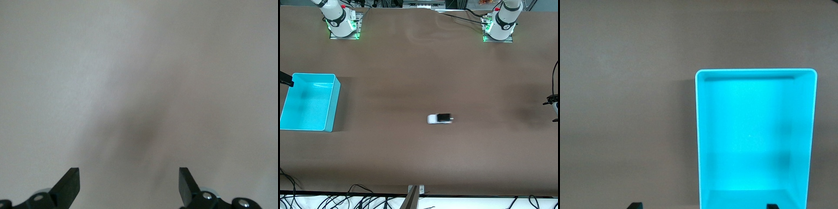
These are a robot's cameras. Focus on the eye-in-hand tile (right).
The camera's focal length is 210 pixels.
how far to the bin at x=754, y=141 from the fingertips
approx 35.9 cm
